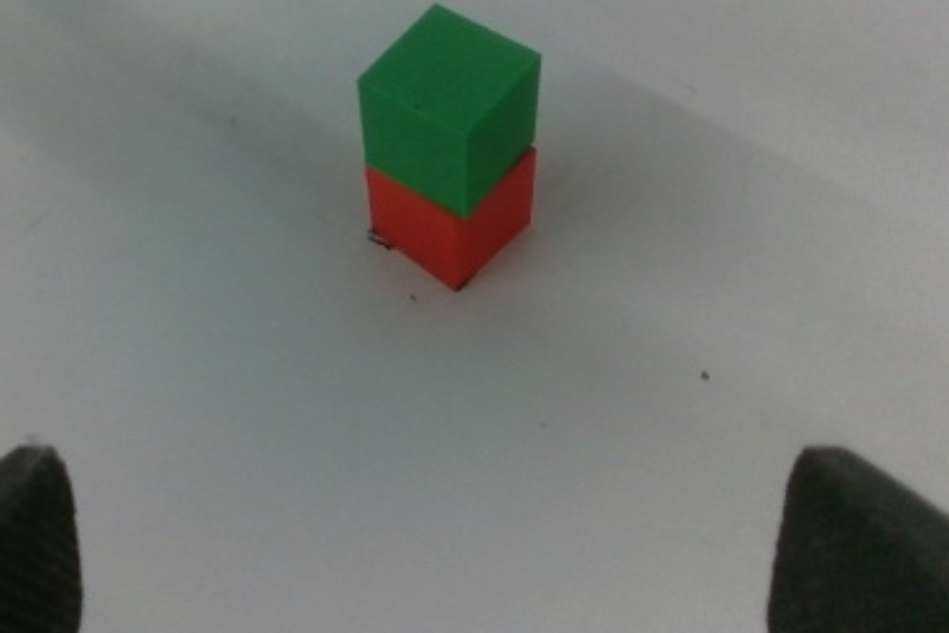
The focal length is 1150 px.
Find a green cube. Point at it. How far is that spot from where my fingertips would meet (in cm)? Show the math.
Where the fingertips would meet: at (427, 534), depth ~ 11.9 cm
Green cube: at (450, 85), depth ~ 41.6 cm
Forward = object depth - fingertip depth = 41.6 - 11.9 = 29.7 cm
Right of the fingertips ~ 2.5 cm
Down from the fingertips ~ -8.3 cm
Straight-line distance = sqrt(forward**2 + right**2 + down**2) = sqrt(29.7**2 + 2.5**2 + (-8.3)**2) = 30.9 cm
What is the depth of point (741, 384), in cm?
45.4
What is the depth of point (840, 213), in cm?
49.7
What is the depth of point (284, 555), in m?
0.43
